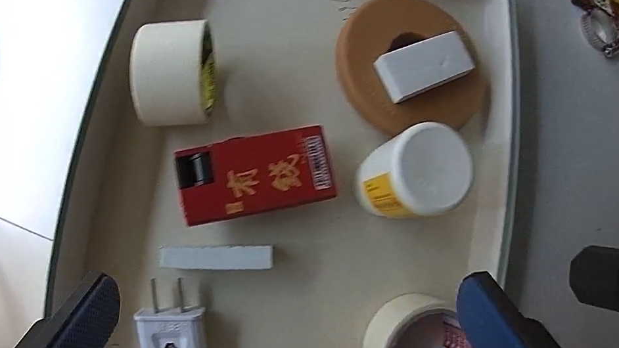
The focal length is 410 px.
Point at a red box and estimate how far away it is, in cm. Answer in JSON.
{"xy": [255, 174], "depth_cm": 16.7}
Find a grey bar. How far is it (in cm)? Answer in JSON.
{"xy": [216, 258], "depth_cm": 16.1}
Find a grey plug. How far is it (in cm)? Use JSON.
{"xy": [169, 345], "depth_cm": 16.1}
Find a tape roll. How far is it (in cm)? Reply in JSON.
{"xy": [420, 347], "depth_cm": 18.4}
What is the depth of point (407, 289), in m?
0.189
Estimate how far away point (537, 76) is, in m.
0.222
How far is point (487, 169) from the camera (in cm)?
19.8
